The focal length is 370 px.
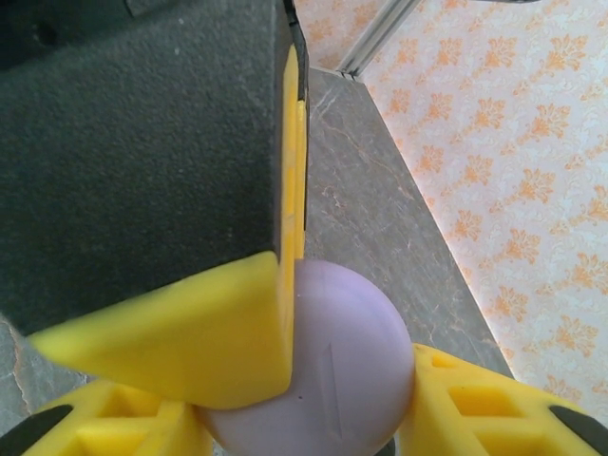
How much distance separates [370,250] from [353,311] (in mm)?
463

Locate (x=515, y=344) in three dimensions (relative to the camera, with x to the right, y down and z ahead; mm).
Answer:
(329, 190, 584)

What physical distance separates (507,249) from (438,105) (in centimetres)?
28.5

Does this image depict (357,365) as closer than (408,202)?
Yes

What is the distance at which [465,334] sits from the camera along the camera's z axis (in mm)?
549

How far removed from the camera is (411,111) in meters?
0.72

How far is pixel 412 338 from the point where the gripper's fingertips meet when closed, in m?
0.43

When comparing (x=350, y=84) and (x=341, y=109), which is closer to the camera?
(x=341, y=109)

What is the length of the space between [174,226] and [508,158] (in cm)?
64.1

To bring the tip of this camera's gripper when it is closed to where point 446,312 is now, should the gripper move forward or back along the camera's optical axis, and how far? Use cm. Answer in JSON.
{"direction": "forward", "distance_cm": 45.9}

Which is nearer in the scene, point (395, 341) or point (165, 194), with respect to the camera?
point (165, 194)

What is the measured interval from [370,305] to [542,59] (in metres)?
0.63

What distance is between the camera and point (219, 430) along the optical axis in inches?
2.89

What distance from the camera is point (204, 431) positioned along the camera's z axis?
6.5 cm

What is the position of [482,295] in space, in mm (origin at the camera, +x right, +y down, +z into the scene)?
(293, 119, 620)

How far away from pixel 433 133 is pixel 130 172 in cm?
70.9

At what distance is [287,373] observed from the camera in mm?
67

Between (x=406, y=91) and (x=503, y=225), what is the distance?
32.4 cm

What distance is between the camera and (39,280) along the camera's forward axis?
53 millimetres

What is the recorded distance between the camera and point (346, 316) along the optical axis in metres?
0.07

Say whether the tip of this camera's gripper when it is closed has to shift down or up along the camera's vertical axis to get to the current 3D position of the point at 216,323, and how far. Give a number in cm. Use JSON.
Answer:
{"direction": "up", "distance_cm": 2.0}

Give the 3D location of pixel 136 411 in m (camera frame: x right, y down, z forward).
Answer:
(-0.033, 0.036, 0.070)

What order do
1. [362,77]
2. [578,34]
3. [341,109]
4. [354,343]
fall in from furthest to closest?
[362,77] → [341,109] → [578,34] → [354,343]

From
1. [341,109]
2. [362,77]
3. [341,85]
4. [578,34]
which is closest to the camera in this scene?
[578,34]

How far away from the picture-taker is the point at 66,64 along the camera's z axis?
47 mm

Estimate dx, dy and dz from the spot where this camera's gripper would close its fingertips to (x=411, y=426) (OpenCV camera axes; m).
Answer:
(0.019, 0.003, -0.024)

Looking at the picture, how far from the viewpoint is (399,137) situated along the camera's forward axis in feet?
2.46
